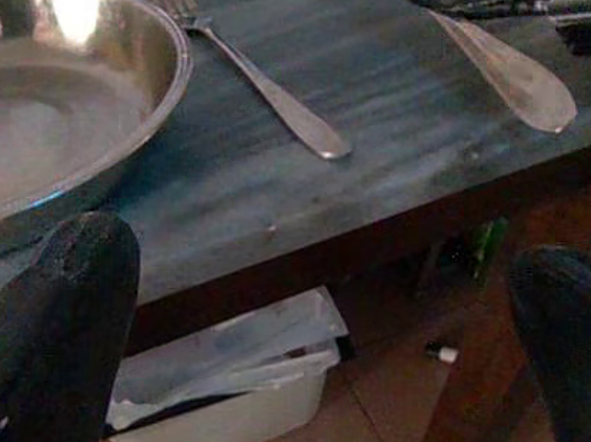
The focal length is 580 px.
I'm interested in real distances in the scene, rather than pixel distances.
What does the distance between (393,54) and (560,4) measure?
0.088m

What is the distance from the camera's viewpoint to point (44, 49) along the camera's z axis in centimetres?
24.5

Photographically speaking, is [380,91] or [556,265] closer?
[556,265]

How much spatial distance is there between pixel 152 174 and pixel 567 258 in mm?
149

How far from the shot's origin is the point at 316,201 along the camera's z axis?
19.8cm

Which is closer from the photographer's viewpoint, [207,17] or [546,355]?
[546,355]

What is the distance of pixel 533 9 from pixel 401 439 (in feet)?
2.579

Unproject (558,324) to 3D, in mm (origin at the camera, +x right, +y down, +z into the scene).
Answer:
(39, 15, 86)

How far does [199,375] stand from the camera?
2.125 ft

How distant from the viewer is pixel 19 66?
24.3 centimetres

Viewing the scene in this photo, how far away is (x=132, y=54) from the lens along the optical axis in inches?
9.21

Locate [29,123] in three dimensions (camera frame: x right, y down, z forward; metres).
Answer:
(-0.105, -0.039, 0.225)

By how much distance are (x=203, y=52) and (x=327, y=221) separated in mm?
116

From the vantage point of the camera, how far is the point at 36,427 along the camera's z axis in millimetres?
63

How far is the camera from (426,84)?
24.4 centimetres

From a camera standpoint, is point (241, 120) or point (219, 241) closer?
point (219, 241)

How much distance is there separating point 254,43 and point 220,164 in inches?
3.54

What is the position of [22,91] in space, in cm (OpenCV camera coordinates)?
(-11.3, -5.4, 23.6)

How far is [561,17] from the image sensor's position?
0.187 m

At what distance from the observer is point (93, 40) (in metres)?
0.242

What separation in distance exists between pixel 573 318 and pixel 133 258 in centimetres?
6.9

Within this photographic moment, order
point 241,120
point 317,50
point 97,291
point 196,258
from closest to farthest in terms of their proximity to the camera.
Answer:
1. point 97,291
2. point 196,258
3. point 241,120
4. point 317,50

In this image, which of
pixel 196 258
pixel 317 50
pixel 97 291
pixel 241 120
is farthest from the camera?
pixel 317 50
